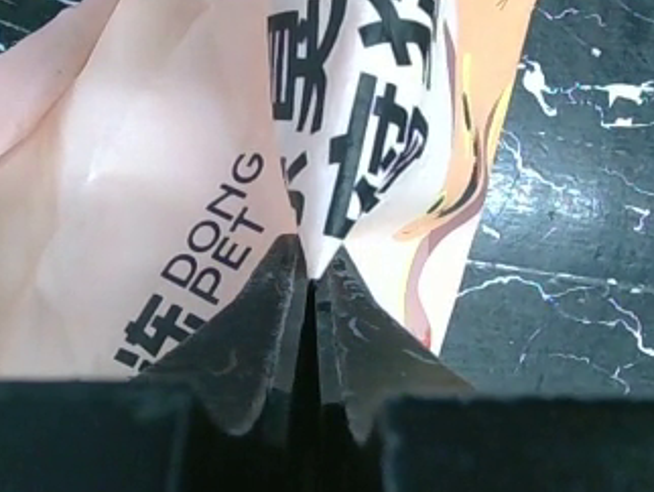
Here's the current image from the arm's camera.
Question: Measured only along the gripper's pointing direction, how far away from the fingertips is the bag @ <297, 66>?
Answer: 0.5 in

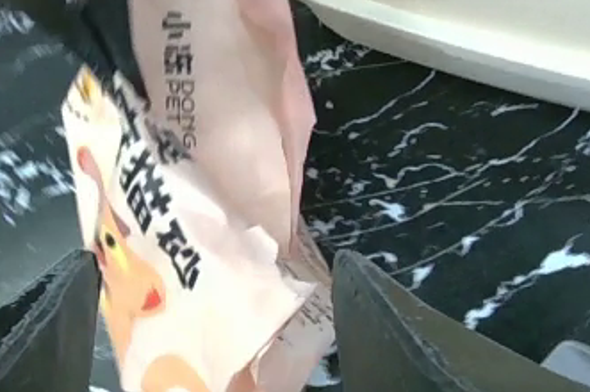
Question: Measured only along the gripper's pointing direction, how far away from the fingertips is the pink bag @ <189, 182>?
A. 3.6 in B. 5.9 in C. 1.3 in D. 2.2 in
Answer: A

